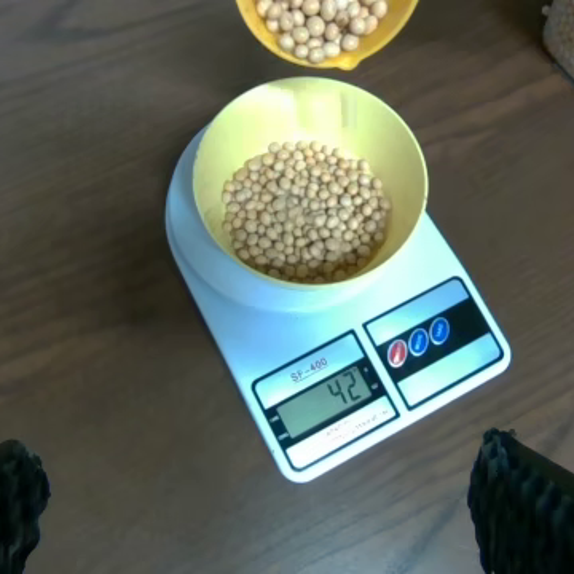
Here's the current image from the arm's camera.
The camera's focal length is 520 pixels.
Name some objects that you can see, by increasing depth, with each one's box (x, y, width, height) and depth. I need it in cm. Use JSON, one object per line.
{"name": "yellow bowl", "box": [193, 77, 234, 212], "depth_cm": 29.2}
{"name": "white digital kitchen scale", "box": [166, 132, 344, 351], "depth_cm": 29.3}

